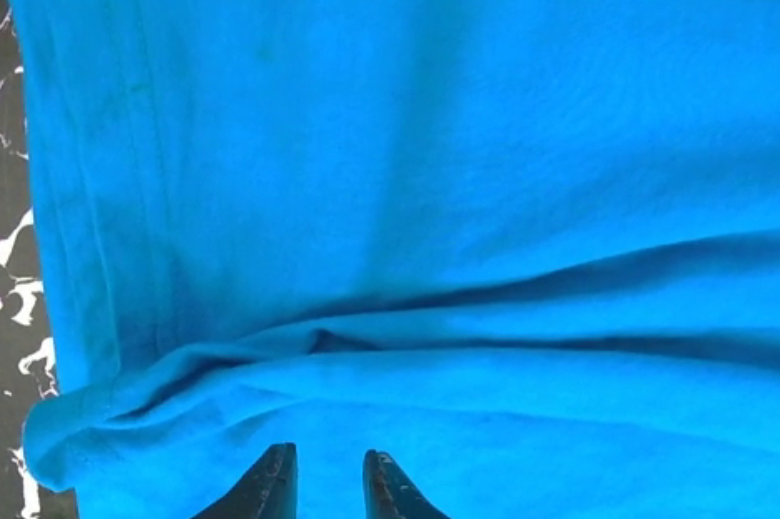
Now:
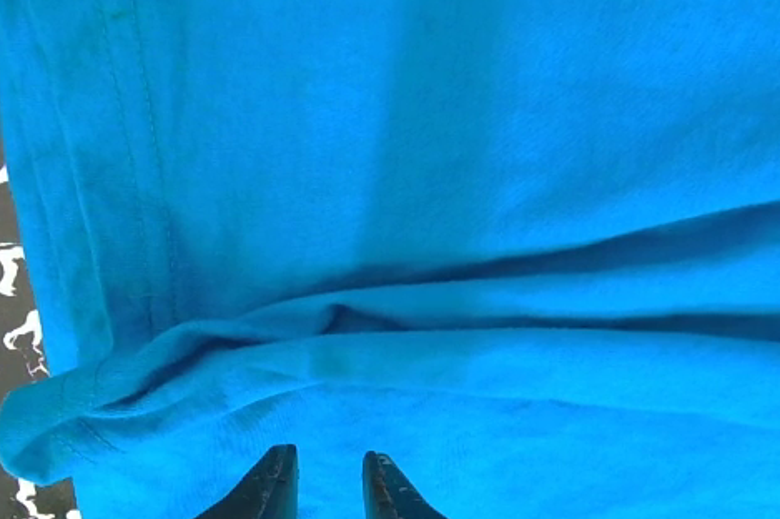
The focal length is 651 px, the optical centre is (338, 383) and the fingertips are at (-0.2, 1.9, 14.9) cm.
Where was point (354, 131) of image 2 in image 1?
[334, 183]
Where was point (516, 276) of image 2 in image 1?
[474, 305]
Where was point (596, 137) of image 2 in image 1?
[536, 189]
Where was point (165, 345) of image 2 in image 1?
[171, 363]
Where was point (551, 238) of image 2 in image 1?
[502, 272]
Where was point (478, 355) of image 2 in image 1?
[443, 371]
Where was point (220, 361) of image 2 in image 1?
[219, 378]
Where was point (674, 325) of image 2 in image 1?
[609, 345]
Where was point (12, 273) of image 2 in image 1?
[30, 305]
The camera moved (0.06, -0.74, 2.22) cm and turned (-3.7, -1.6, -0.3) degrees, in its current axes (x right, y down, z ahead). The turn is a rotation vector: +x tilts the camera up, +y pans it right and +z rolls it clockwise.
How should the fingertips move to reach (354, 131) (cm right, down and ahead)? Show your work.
Same point in image 1: (334, 183)
Lens distortion: small
Corrected for the turn = (334, 183) rotated by (3.7, 1.6, 0.3) degrees = (353, 136)
Shift in y = 136 - 131 = 5 px, too small to triangulate
Depth ≈ 14.1 cm
Right of the camera = (x - centre x) * depth / focal length = (354 - 338) * 14.1 / 651 = 0.3 cm
Down from the camera = (y - centre y) * depth / focal length = (131 - 383) * 14.1 / 651 = -5.5 cm
Offset = (right, down, depth) - fingertips = (0.3, -5.5, 14.1) - (-0.2, 1.9, 14.9) = (0.5, -7.4, -0.8) cm
Would closing now pinch that exact spot? no
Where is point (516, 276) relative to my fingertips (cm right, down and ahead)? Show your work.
Same point in image 1: (474, 305)
Lens distortion: small
Corrected for the turn = (474, 305) rotated by (3.7, 1.6, 0.3) degrees = (495, 262)
Shift in x = 495 - 516 = -21 px
Pixels from centre = 495 - 338 = 157 px
Depth = (focal length * move right - pixels from centre * move ahead) / shift = (651 * 0.06 - 157 * 2.22) / (-21) = (39.06 - 348.54) / (-21) = -309.48 / (-21) = 14.7 cm
Right of the camera = (x - centre x) * depth / focal length = (516 - 338) * 14.7 / 651 = 4.0 cm
Down from the camera = (y - centre y) * depth / focal length = (276 - 383) * 14.7 / 651 = -2.4 cm
Offset = (right, down, depth) - fingertips = (4.0, -2.4, 14.7) - (-0.2, 1.9, 14.9) = (4.2, -4.3, -0.2) cm
Would closing now pinch that exact spot? no
